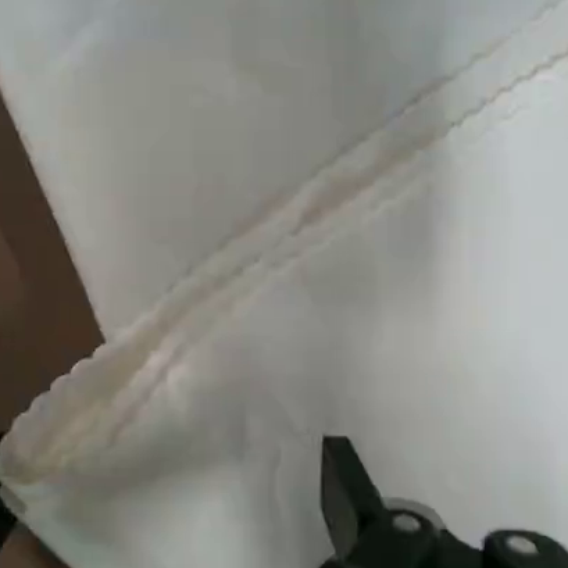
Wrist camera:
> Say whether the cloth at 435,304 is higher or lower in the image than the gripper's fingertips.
higher
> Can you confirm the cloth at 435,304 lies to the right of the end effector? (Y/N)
Y
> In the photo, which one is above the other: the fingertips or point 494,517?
the fingertips
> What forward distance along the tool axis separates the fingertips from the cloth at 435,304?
32 mm
